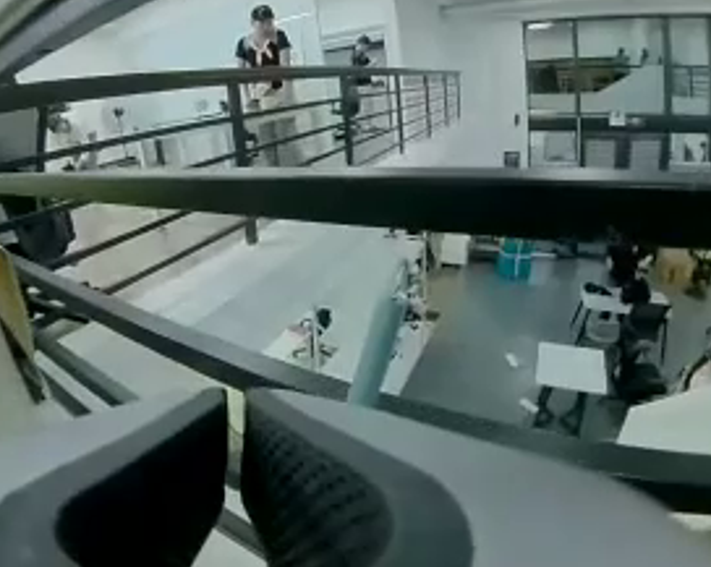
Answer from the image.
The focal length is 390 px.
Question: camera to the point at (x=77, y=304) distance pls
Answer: approx. 47 cm

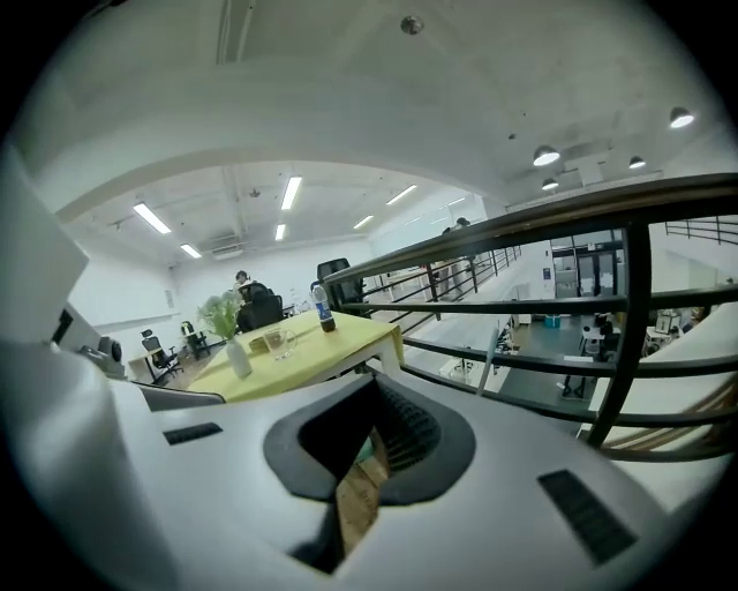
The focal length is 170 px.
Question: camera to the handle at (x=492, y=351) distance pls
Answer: approx. 48 cm

